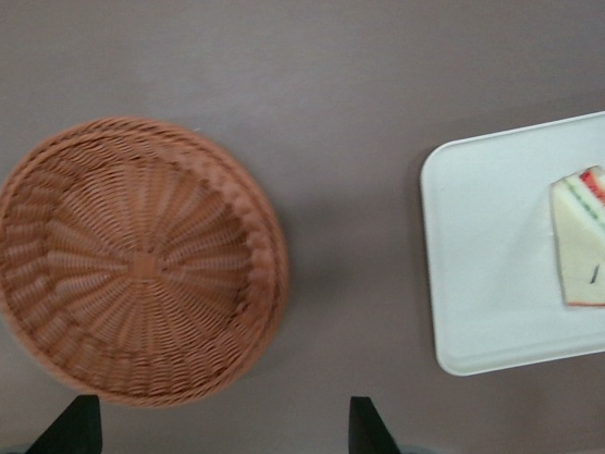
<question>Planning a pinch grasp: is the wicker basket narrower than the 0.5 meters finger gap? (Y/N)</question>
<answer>Y</answer>
